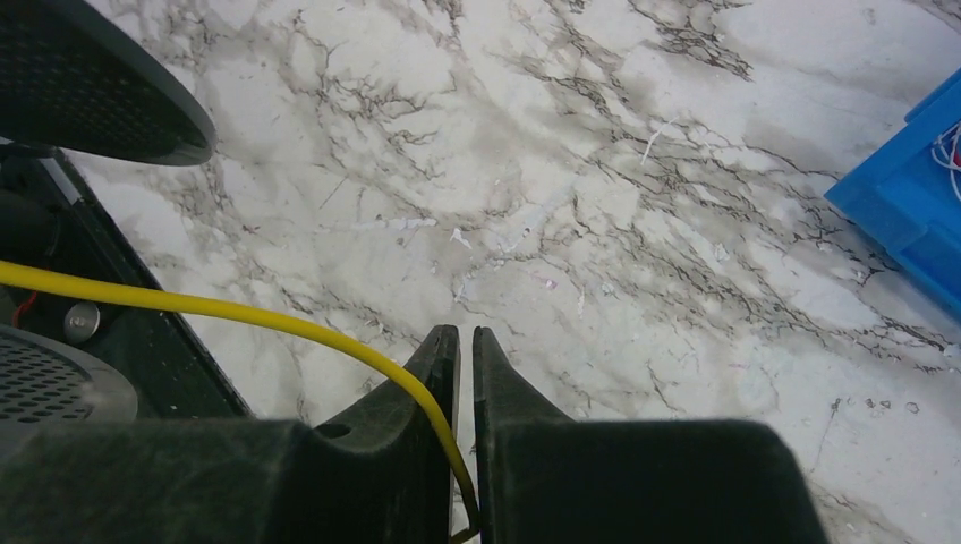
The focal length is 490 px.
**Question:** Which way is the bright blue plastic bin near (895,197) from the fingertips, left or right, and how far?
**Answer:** 19.7 cm right

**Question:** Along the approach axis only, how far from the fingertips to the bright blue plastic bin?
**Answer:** Approximately 9.0 cm

